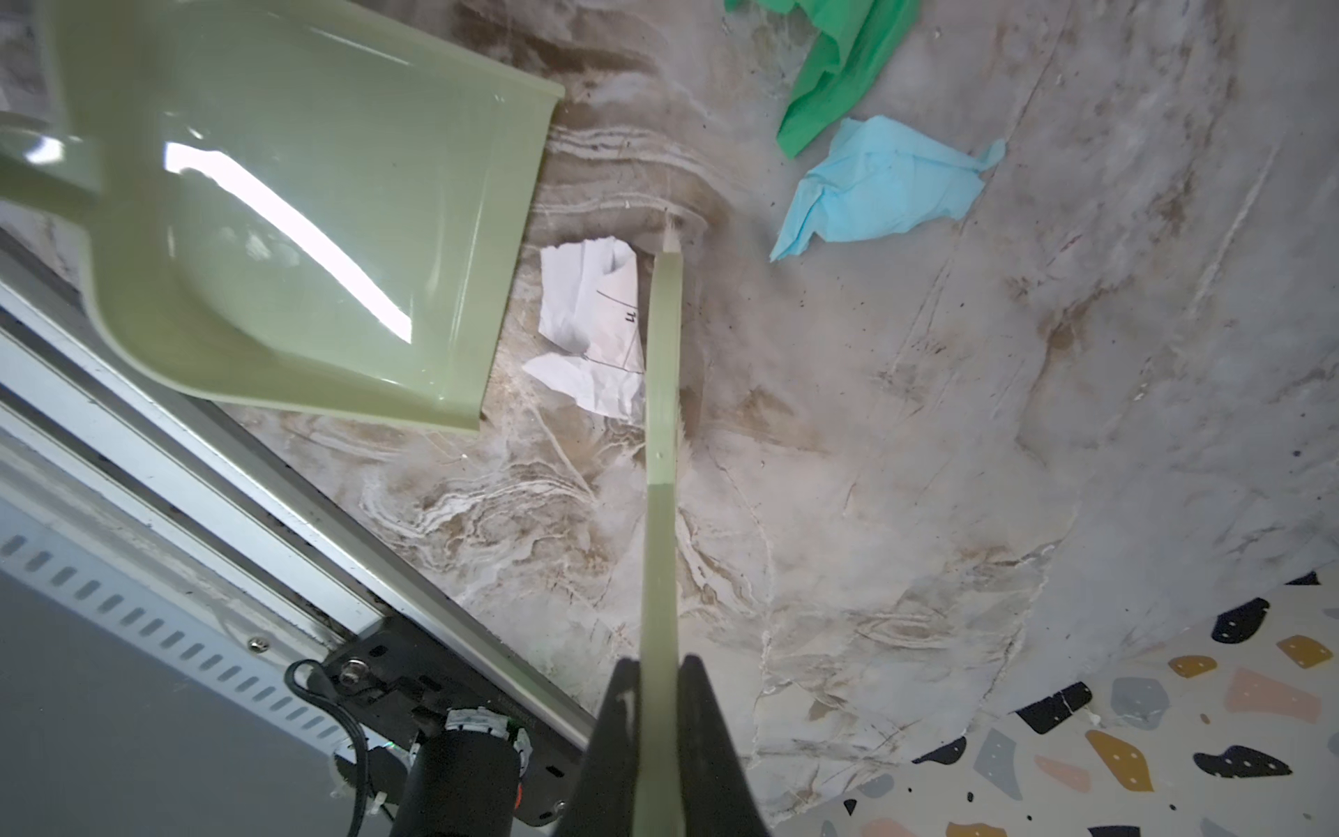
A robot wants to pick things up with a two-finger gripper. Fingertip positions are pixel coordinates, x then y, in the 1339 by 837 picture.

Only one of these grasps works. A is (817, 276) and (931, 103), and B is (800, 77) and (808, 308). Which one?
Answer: A

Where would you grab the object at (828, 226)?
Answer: [[872, 258], [875, 78]]

